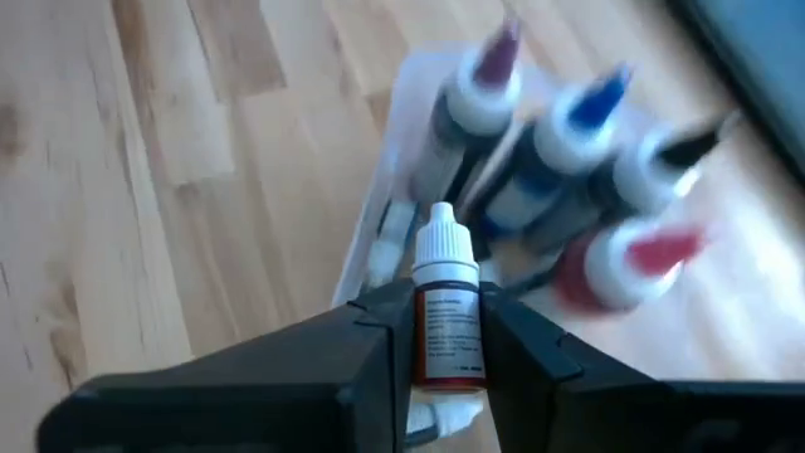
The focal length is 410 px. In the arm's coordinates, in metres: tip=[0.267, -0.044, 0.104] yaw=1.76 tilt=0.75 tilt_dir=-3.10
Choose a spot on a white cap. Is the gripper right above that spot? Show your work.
White cap: at (443, 262)
Spot straight below the gripper: (449, 296)
Gap right in the image ≈ -0.004 m
Gap up in the image ≈ 0.005 m
Image right, in the arm's axes = (cos(yaw), sin(yaw)) = (cos(1.76), sin(1.76)) = (-0.188, 0.982)
Image up, in the arm's axes = (-sin(yaw), cos(yaw)) = (-0.982, -0.188)
Move = gap right × image right + gap up × image up = -0.004 × (-0.188, 0.982) + 0.005 × (-0.982, -0.188) = (-0.004, -0.005) m
Goal = tip + move = (0.267, -0.044) + (-0.004, -0.005) = (0.263, -0.049) m
Distance to move = √((-0.004)² + (-0.005)²) = 0.006 m
Lined up (within 0.02 m)? 0.006 < 0.02, so yes
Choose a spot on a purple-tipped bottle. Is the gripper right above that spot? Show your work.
Purple-tipped bottle: at (479, 96)
Spot straight below the gripper: (449, 296)
Gap right in the image ≈ 0.018 m
Gap up in the image ≈ 0.080 m
Image right, in the arm's axes = (cos(yaw), sin(yaw)) = (cos(1.76), sin(1.76)) = (-0.188, 0.982)
Image up, in the arm's axes = (-sin(yaw), cos(yaw)) = (-0.982, -0.188)
Move = gap right × image right + gap up × image up = 0.018 × (-0.188, 0.982) + 0.080 × (-0.982, -0.188) = (-0.082, 0.003) m
Goal = tip + move = (0.267, -0.044) + (-0.082, 0.003) = (0.185, -0.041) m
Distance to move = √((-0.082)² + 0.003²) = 0.082 m
Lined up (within 0.02 m)? 0.082 ≥ 0.02, so no
